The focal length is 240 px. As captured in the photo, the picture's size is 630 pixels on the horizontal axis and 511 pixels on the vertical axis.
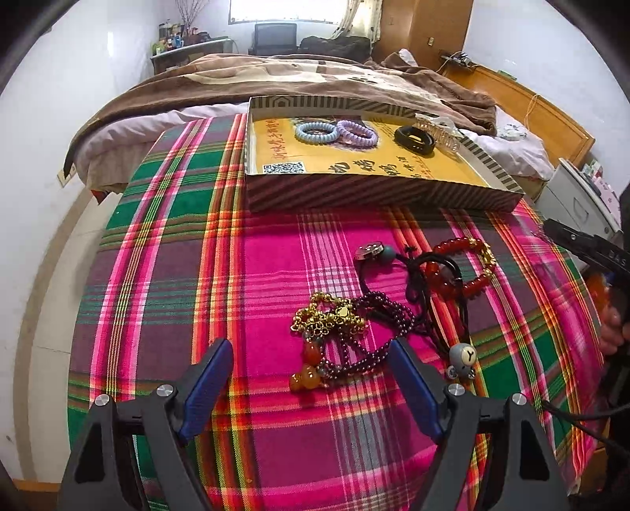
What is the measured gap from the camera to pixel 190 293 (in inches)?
5.34

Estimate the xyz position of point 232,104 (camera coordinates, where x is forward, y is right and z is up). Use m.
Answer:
(0.453, -0.191, 0.412)

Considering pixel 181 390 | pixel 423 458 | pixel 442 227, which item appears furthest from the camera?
pixel 442 227

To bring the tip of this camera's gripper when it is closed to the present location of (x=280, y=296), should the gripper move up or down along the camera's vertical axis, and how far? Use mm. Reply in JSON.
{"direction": "up", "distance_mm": 22}

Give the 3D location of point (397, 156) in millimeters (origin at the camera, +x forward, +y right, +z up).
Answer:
(250, 101, 141)

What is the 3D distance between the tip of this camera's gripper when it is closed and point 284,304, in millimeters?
25

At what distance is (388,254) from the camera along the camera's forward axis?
154mm

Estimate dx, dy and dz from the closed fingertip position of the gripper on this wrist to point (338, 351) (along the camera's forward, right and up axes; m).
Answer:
(-0.006, 0.014, -0.006)

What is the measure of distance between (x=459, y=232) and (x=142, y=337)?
260mm

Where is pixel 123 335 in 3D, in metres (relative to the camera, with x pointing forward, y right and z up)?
(0.113, -0.117, -0.037)

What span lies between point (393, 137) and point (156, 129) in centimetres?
50.7

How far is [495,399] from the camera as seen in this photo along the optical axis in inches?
2.45

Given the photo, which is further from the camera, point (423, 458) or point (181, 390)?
point (423, 458)

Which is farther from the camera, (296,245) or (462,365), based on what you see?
(296,245)

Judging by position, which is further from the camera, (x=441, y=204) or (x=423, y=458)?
(x=441, y=204)

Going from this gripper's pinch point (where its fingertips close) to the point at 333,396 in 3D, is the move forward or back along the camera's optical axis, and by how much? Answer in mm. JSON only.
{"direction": "back", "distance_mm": 19}

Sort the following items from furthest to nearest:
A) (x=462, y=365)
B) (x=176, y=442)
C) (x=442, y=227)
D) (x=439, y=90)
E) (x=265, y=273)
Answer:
1. (x=439, y=90)
2. (x=442, y=227)
3. (x=265, y=273)
4. (x=462, y=365)
5. (x=176, y=442)

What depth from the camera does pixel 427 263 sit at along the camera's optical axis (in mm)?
160

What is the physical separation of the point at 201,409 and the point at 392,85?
135.7cm

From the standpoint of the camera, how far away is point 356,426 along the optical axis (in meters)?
0.103

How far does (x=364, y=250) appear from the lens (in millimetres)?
155

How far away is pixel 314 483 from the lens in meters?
0.084

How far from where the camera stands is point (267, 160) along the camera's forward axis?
0.220 m

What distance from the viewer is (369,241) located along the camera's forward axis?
17.2cm

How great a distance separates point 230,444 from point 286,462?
1.11 inches

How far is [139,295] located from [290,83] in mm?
792

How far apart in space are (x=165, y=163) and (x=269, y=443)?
284 mm
